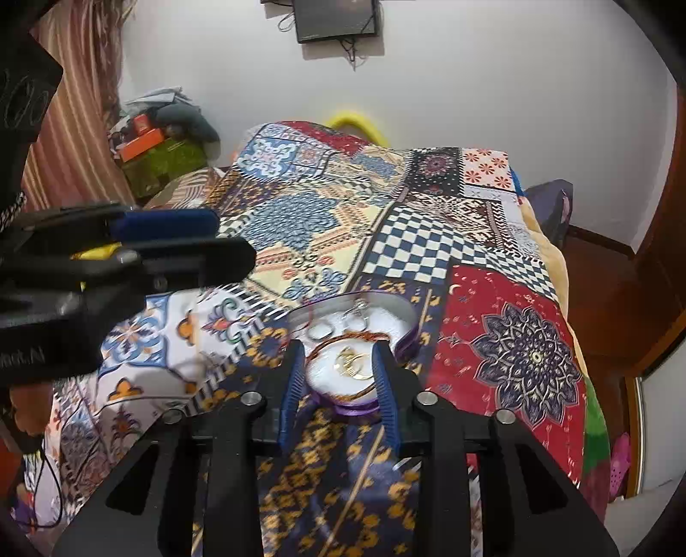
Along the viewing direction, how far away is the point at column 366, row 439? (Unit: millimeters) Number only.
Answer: 148
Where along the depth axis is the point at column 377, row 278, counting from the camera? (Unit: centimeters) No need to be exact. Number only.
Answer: 26
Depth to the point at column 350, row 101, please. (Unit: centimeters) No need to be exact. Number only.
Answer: 111
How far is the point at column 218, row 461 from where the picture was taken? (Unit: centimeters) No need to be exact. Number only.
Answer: 5
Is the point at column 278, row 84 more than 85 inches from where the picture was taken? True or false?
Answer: false
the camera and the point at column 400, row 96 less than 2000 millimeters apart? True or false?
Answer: true
